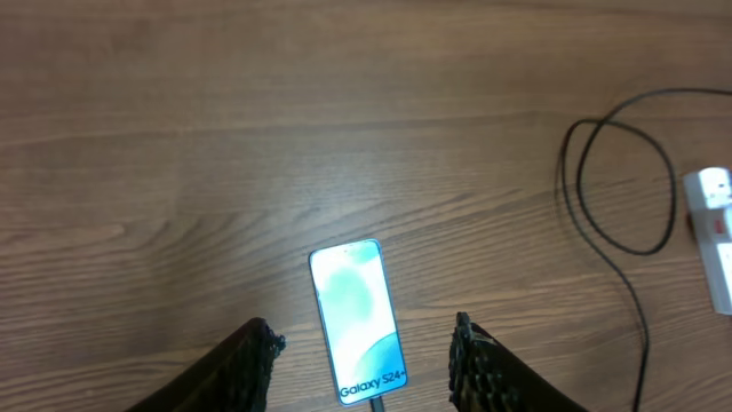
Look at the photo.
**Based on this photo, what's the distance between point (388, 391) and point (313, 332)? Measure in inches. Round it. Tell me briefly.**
Measured in 3D, the distance from point (388, 391) to point (313, 332) is 4 inches.

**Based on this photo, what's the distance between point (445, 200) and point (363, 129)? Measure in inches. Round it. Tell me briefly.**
Measured in 3D, the distance from point (445, 200) to point (363, 129) is 5 inches.

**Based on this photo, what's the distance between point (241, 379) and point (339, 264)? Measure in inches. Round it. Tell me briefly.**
Measured in 3D, the distance from point (241, 379) to point (339, 264) is 12 inches.

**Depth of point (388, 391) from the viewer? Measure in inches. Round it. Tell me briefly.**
The range from the camera to point (388, 391) is 15 inches.

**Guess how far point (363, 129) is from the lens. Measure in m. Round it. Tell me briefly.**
The range from the camera to point (363, 129) is 0.42 meters.

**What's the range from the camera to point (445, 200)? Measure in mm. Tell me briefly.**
Point (445, 200) sits 439 millimeters from the camera.

